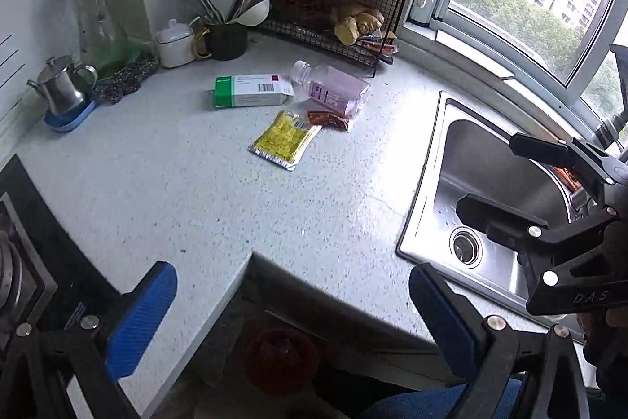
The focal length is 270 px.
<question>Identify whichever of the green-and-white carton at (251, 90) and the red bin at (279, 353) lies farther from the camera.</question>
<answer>the red bin</answer>
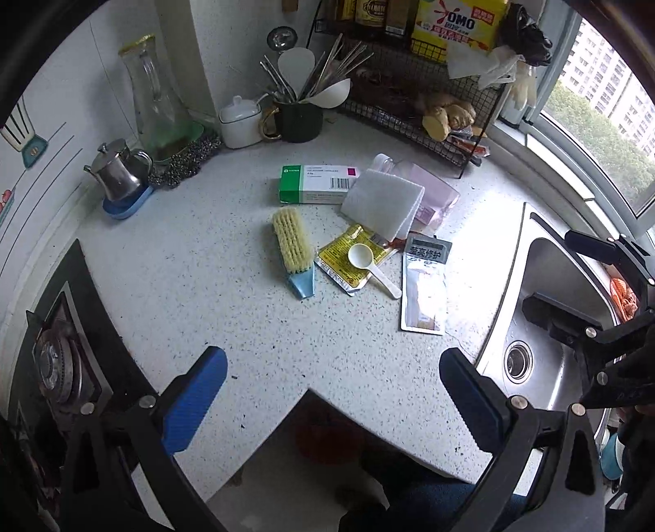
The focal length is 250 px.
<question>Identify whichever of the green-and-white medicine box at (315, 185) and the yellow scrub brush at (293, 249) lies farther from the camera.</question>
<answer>the green-and-white medicine box</answer>
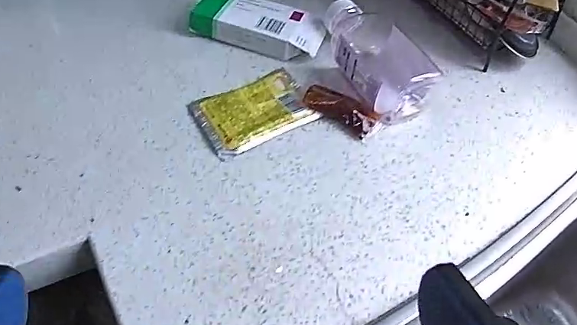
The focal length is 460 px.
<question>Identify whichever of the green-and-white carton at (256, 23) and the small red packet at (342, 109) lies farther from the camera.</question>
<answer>the green-and-white carton</answer>
